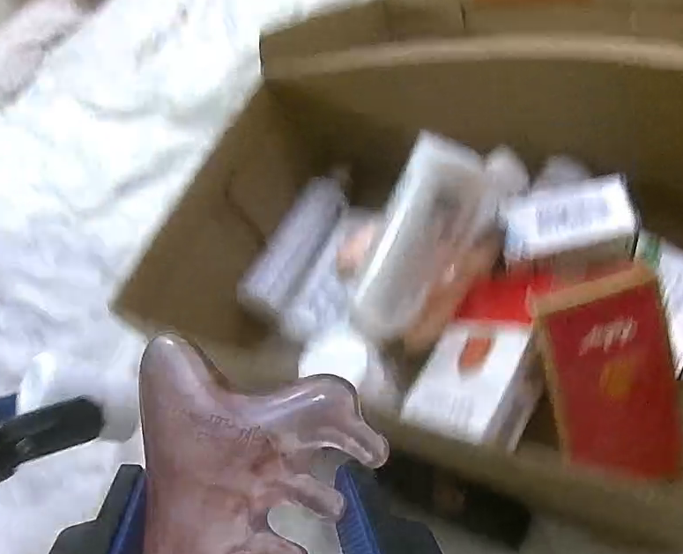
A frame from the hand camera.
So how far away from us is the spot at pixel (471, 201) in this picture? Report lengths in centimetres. That's 21.0 cm.
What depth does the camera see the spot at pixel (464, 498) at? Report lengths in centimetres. 21.0 cm.
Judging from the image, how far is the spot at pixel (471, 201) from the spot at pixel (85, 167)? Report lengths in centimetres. Approximately 50.2 cm.
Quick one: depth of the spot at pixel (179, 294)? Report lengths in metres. About 0.280 m from the camera.
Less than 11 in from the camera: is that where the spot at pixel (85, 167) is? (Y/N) N
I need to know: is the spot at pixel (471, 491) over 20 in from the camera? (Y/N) N
